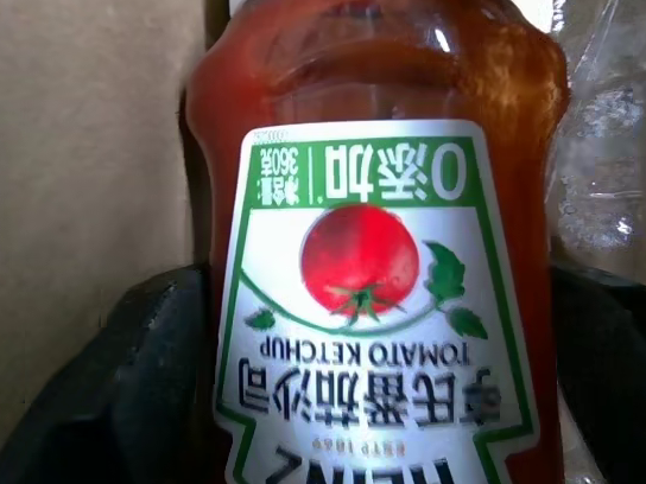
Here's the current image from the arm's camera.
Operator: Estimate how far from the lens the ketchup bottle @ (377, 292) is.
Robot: around 6.9 cm
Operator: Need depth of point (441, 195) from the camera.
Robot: around 6.9 cm
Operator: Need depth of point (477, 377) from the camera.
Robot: around 7.1 cm
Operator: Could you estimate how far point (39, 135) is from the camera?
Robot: around 7.0 cm
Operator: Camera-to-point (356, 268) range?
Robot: around 6.9 cm
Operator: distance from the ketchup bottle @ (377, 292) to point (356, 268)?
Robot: around 0.5 cm
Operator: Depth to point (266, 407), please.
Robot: around 7.3 cm
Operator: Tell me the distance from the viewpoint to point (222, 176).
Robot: around 7.7 cm
